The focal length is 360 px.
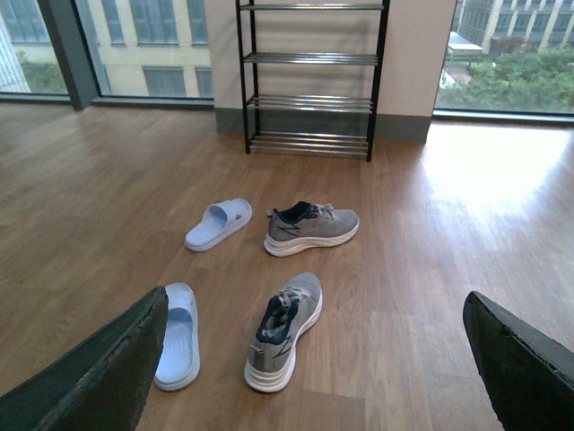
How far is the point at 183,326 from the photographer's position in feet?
2.244

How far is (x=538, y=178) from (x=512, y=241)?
50.0 centimetres

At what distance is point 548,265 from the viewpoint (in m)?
0.888

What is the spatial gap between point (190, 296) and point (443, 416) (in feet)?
1.644

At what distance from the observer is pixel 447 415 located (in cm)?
57.6

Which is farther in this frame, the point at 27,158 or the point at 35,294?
the point at 27,158

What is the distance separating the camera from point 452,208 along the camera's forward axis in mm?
1121

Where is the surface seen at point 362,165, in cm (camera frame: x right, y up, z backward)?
(29.6, 21.2, -139.8)

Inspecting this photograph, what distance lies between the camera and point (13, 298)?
0.793 meters

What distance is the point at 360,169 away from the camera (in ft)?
4.484

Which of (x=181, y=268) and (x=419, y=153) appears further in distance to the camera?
(x=419, y=153)

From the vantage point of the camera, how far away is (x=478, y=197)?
118.3 centimetres

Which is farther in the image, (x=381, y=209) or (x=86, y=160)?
(x=86, y=160)

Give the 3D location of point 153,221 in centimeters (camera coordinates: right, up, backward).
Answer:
(-39.5, -0.5, -105.7)

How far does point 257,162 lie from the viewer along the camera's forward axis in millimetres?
1423

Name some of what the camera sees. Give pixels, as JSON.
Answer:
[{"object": "shoe rack", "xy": [311, 75]}]

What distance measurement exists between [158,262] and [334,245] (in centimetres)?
45.4

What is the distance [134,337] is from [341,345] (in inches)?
26.08
